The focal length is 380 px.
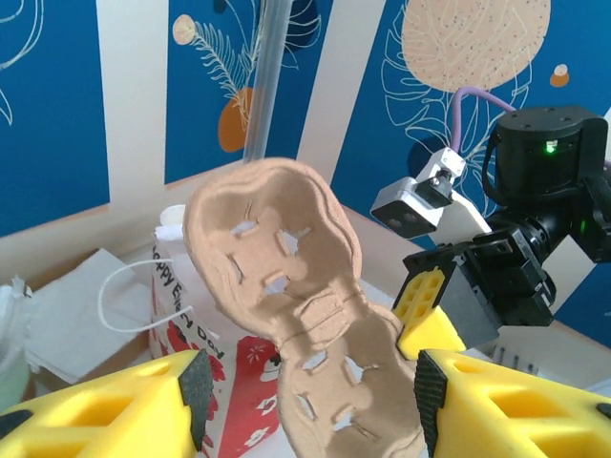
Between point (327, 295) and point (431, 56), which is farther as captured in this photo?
point (431, 56)

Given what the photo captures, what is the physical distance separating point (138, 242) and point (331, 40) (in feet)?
1.979

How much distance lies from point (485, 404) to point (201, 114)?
0.823m

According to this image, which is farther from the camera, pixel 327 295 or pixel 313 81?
pixel 313 81

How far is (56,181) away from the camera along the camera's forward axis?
1.990 ft

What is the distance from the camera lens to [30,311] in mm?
406

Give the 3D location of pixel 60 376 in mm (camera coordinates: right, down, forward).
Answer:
(-332, 200, 502)

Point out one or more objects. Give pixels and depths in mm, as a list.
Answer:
- carrier (296,315): 225 mm

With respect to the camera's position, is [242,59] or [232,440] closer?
[232,440]

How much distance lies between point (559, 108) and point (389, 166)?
0.525 meters

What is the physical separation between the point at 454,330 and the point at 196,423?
0.200 m

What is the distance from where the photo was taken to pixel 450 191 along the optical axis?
26.3 cm

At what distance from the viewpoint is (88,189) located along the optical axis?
661mm

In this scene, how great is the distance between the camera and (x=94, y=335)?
57.1 cm

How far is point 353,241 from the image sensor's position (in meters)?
0.255

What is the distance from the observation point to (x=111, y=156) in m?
0.668

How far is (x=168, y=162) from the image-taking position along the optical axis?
78.5cm

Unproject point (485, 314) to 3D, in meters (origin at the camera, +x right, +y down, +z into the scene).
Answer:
(0.123, 0.059, 0.255)
